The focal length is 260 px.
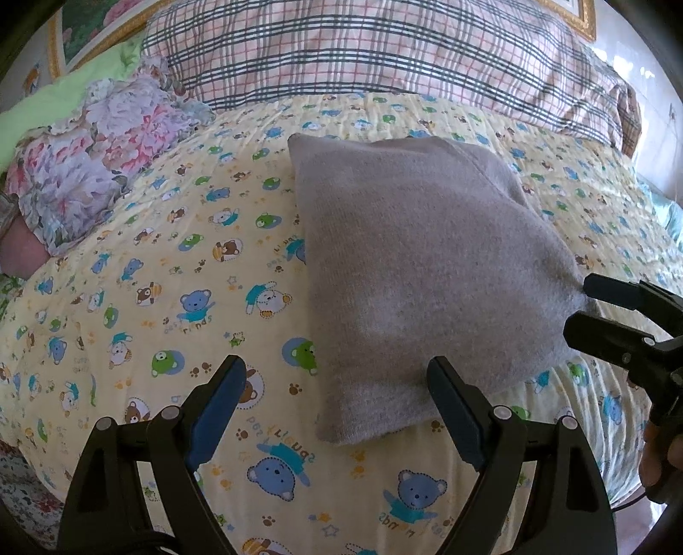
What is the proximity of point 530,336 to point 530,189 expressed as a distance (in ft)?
1.036

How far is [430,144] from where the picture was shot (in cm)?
23.1

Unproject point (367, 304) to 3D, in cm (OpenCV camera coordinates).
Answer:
(1.6, 0.8, 13.5)

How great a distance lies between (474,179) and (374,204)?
0.360 feet

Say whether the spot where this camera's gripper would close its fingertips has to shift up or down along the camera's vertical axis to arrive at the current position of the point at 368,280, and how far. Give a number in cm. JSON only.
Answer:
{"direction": "up", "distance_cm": 3.9}

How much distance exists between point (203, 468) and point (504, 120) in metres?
0.708

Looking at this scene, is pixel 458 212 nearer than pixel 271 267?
Yes

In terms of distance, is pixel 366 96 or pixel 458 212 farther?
pixel 366 96

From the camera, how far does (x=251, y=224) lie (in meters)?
0.253

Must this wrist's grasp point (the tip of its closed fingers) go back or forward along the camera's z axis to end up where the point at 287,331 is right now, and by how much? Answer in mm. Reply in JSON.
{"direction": "forward", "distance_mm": 50}

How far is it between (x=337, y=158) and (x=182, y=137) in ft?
1.340

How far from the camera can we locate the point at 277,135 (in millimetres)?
358

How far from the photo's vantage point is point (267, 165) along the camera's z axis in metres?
0.321

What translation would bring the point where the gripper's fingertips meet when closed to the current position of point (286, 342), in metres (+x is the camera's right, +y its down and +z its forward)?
(-0.033, 0.002, 0.045)

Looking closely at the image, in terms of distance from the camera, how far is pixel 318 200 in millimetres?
179

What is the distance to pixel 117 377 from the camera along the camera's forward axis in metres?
0.149

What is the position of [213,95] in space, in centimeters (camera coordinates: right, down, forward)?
(-26.7, -41.9, 41.9)

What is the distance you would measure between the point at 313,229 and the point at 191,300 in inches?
4.80

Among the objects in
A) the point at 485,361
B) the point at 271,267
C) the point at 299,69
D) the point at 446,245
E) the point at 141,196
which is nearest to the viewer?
the point at 485,361

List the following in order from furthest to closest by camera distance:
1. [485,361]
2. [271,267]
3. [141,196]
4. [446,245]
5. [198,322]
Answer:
[141,196] > [271,267] > [198,322] > [446,245] > [485,361]

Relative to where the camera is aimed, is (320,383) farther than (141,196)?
No

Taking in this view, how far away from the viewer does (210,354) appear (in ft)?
0.556

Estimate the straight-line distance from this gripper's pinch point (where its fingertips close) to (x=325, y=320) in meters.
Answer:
0.019

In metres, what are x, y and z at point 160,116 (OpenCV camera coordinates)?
(-0.348, -0.339, 0.355)

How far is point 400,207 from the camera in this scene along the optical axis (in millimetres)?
164

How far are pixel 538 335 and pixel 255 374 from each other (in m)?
0.186

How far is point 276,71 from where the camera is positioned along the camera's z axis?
1.280ft
